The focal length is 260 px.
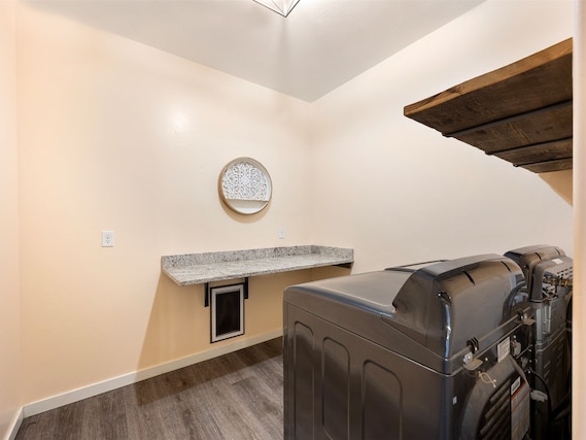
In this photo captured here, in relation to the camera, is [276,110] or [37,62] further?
[276,110]

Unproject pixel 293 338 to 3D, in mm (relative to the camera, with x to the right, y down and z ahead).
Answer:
(-1, 442, 986)

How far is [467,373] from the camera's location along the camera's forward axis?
1.94 ft

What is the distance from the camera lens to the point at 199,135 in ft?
7.42

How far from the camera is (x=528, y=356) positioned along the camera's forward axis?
2.83ft

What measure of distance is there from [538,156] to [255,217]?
2.04 m

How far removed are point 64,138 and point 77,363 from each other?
1527mm

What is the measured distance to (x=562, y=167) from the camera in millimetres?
1375

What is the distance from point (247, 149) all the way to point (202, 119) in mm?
486

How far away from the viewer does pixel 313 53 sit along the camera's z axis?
7.13ft

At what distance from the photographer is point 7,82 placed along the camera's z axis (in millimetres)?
1438

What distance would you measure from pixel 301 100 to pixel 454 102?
8.34 ft

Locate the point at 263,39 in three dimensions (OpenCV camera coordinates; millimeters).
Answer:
(-231, -1379, 2014)

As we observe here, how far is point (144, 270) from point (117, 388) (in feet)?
2.82

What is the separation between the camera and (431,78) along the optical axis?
6.48 feet

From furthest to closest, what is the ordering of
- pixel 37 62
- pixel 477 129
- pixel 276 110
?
pixel 276 110, pixel 37 62, pixel 477 129

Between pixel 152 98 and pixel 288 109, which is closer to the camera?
pixel 152 98

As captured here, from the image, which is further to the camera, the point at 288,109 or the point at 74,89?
the point at 288,109

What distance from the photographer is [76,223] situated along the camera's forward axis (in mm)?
1743

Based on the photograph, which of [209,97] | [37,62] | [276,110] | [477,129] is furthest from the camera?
[276,110]

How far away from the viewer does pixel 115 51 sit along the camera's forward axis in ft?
6.25

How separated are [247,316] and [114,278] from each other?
47.1 inches

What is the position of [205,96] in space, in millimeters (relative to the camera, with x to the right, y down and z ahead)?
(-776, -1092, 2306)
